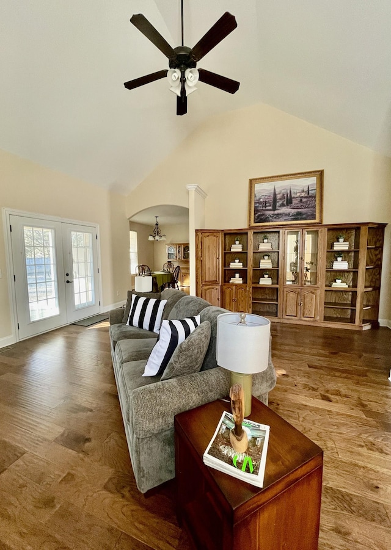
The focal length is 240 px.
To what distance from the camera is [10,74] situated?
2723 millimetres

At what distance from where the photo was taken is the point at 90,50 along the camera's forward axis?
289cm

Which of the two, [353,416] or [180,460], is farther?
[353,416]

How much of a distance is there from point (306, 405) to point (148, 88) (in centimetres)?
482

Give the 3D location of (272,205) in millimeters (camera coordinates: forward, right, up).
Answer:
(5012, 1634, 1472)

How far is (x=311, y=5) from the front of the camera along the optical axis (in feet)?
7.71

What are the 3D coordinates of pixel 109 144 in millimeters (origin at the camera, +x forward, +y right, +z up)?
(4488, -1625, 2475)

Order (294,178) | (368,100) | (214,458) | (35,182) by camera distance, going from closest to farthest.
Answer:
1. (214,458)
2. (368,100)
3. (35,182)
4. (294,178)

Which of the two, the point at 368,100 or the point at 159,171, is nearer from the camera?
the point at 368,100

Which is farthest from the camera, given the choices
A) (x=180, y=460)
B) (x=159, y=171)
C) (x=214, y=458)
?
(x=159, y=171)

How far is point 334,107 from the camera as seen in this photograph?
3.76m

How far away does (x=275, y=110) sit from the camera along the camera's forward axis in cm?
484

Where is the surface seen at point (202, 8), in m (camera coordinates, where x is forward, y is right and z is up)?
(2.76, 0.08, 3.11)

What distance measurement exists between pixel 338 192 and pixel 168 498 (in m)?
5.23

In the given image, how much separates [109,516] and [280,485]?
3.44 feet

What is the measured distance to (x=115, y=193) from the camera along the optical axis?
5953 mm

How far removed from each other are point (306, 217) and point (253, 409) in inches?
175

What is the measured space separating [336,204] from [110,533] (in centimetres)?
540

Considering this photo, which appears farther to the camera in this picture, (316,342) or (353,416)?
(316,342)

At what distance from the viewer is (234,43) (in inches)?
129

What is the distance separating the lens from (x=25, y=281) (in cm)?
394

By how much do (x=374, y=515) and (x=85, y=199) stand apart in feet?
19.1

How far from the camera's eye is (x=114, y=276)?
604 cm
